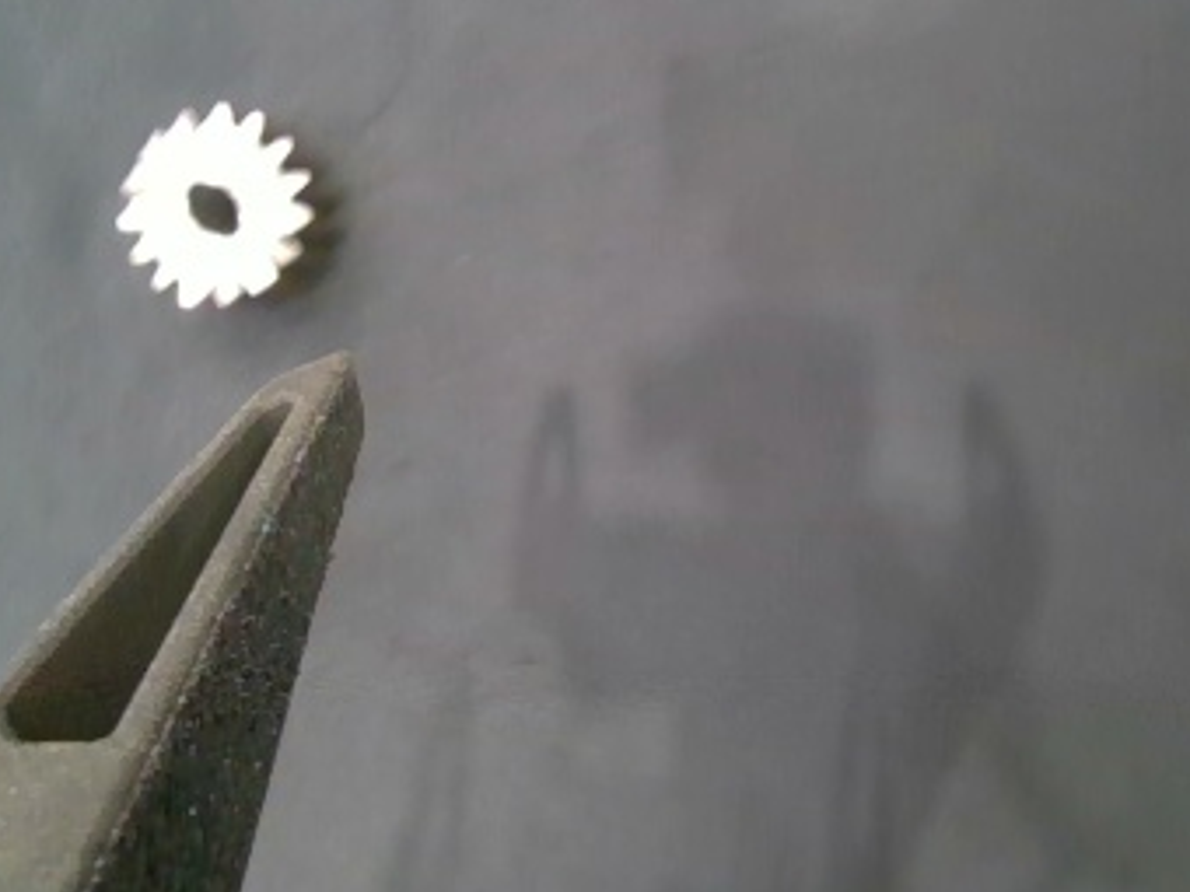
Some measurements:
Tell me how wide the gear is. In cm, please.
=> approximately 4.3 centimeters
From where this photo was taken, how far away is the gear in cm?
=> approximately 26.7 centimeters
